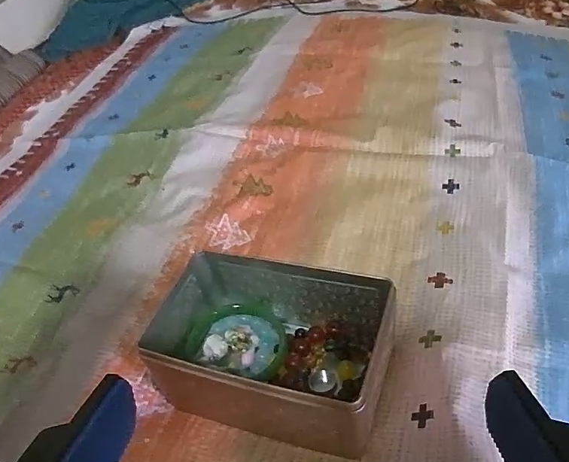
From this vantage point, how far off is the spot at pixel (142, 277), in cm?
38.6 centimeters
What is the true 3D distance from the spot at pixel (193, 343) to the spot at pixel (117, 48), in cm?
74.0 centimeters
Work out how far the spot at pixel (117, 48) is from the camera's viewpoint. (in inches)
33.2 inches
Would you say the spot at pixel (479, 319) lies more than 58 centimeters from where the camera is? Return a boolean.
false
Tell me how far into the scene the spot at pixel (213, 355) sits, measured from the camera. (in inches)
12.6 inches
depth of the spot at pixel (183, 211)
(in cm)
44.6 centimeters
